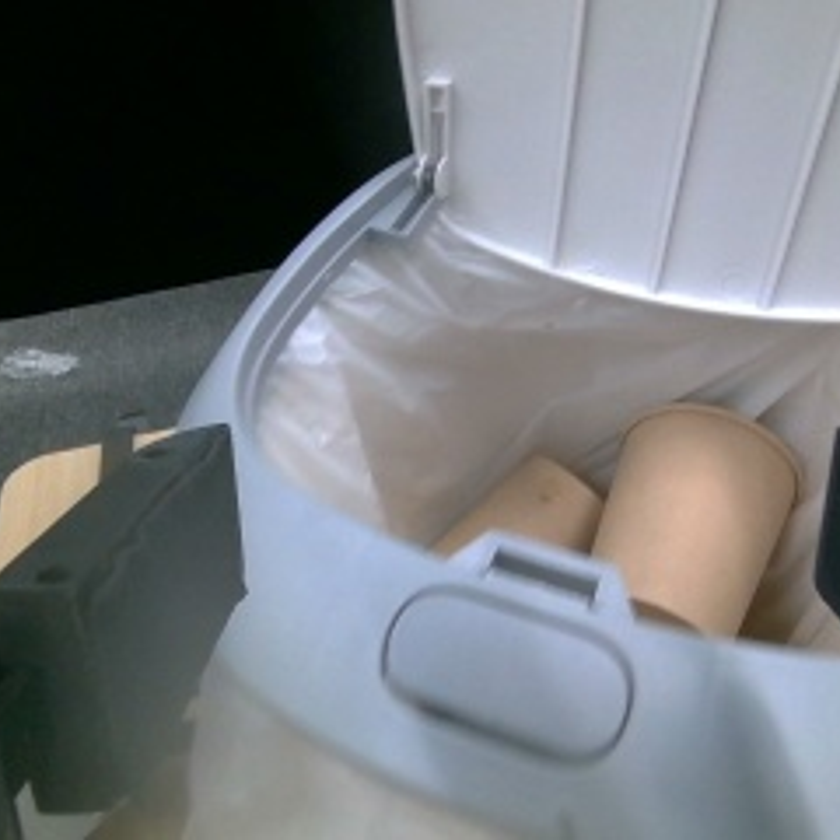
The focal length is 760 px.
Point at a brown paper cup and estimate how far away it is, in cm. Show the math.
Location: (701, 498)
Edges: (611, 493), (776, 540)
Size in the image = √((776 − 611)² + (540 − 493)²) = 172 px
Real size ≈ 6.0 cm
Distance = focal length × real size ÷ size in the image = 760 × 6.0 ÷ 172 = 26.5 cm
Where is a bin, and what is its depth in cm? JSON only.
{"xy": [680, 218], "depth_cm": 21.9}
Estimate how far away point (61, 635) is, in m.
0.060
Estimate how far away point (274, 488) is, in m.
0.149
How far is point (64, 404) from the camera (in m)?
1.463
